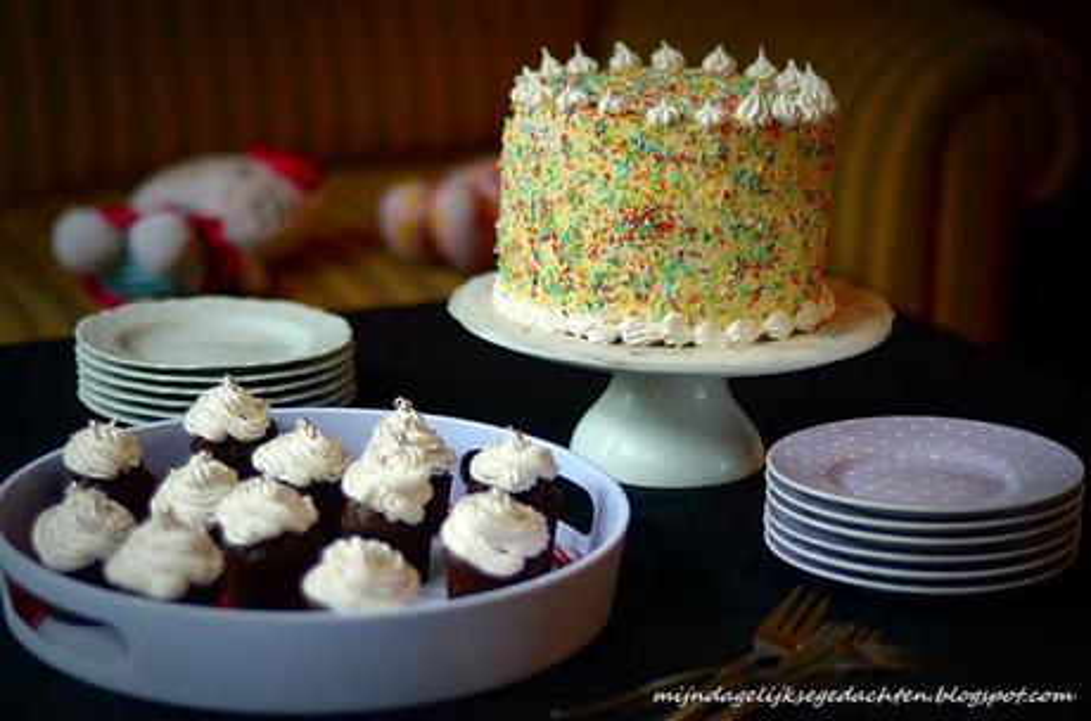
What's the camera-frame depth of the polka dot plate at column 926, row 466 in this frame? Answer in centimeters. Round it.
163

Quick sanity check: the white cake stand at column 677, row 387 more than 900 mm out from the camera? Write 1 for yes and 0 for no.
1

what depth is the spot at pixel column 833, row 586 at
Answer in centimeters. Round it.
153

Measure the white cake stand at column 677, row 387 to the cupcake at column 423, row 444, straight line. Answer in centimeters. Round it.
23

